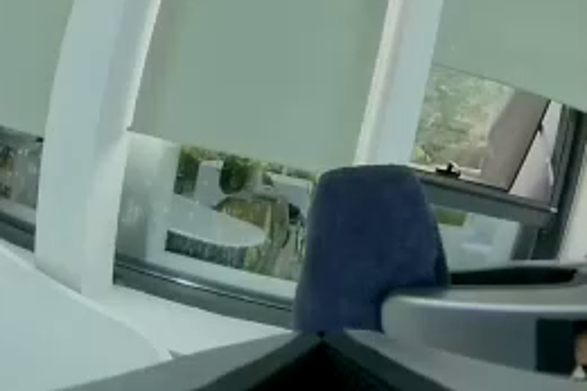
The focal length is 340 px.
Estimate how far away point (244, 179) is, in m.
1.449
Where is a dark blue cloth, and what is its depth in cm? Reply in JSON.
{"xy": [373, 238], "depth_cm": 15.8}
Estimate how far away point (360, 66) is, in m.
1.082
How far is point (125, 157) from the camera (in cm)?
111.1
